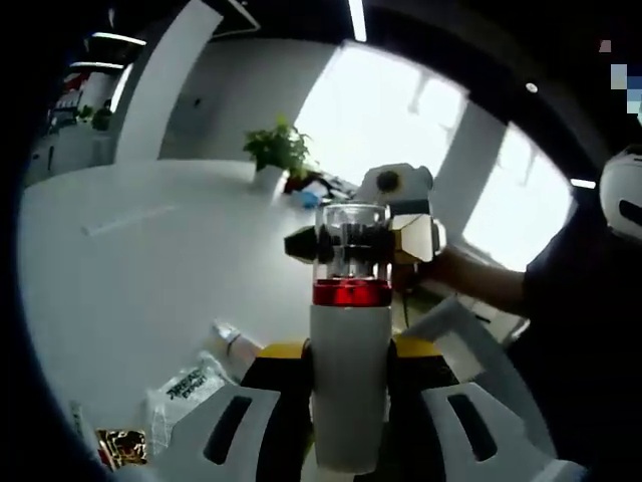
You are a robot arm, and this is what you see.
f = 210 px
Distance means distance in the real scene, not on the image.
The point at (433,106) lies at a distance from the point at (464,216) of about 1.32m.
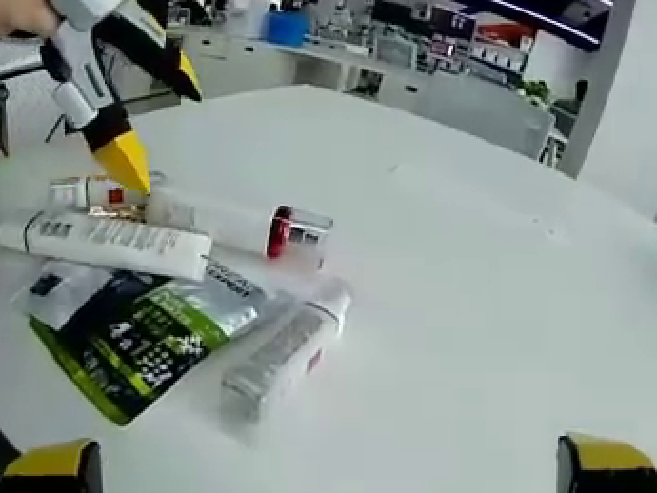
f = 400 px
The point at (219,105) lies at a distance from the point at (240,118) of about 0.10m.
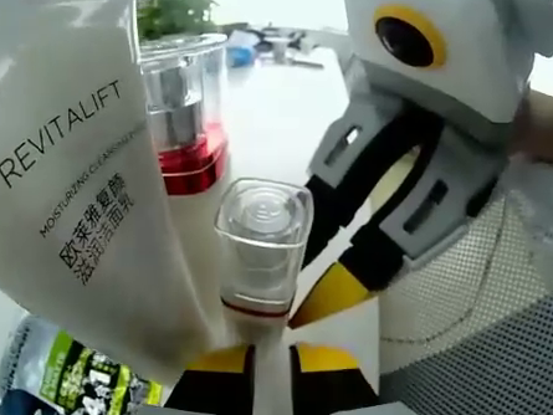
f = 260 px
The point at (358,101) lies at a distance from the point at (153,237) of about 0.11m.
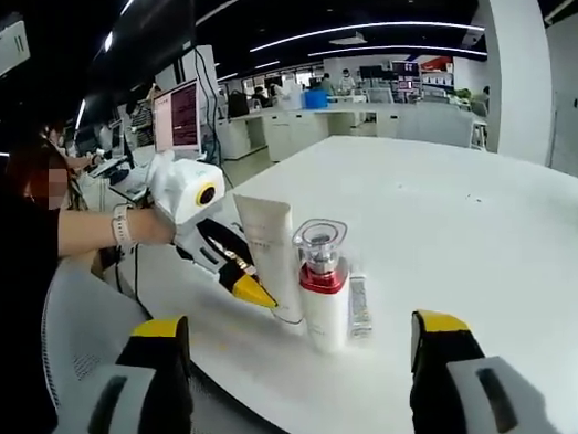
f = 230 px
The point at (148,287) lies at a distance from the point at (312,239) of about 0.38m.
